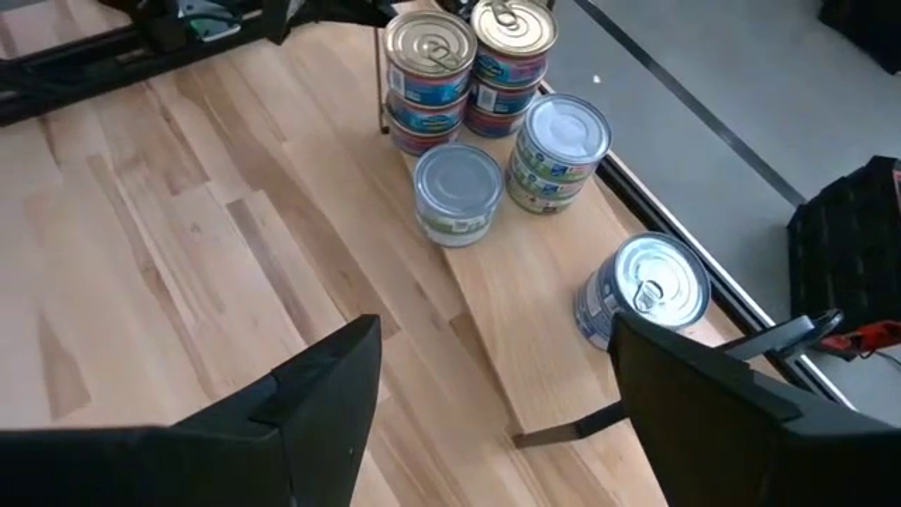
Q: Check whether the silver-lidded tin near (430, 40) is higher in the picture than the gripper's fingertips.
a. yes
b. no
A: a
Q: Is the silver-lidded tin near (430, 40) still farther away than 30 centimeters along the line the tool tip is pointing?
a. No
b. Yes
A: b
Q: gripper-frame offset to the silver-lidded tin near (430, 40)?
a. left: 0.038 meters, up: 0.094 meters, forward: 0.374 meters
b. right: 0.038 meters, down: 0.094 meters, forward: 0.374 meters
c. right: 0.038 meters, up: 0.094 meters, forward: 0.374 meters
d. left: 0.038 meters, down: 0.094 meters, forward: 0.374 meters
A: a
